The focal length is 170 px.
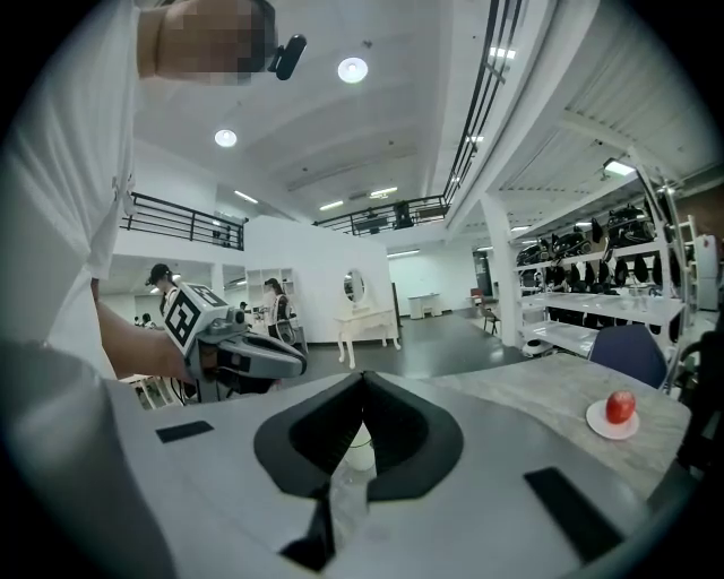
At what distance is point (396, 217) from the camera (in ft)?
16.033

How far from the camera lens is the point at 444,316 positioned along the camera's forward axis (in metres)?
4.971

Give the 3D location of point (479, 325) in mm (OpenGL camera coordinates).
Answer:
(2658, -854, -3449)

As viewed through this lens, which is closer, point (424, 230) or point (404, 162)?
point (424, 230)

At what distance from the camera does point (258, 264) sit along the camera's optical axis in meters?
3.982

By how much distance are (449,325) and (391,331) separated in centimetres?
183.3

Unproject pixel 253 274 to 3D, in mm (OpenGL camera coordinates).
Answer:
(-2271, 286, -3207)

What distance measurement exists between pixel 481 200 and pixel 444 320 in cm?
325.3

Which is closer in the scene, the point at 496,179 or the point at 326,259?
the point at 496,179

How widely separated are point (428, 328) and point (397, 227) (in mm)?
3001

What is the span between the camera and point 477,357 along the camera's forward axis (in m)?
2.024

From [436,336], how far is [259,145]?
7108 millimetres

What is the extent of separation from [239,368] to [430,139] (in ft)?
19.742

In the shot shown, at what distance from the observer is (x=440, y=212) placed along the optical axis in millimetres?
4585

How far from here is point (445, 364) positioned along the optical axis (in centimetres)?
207.6

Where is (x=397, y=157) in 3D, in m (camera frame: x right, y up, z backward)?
(1.192, 4.516, -5.036)

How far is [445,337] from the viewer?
3133 mm

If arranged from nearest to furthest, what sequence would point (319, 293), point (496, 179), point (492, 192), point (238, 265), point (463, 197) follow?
point (496, 179) < point (492, 192) < point (463, 197) < point (319, 293) < point (238, 265)

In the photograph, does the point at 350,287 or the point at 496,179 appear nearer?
the point at 496,179

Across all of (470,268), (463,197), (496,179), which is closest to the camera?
(496,179)

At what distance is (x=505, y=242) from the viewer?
1.950m

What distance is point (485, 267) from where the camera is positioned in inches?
260.03

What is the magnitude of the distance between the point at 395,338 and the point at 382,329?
0.425m
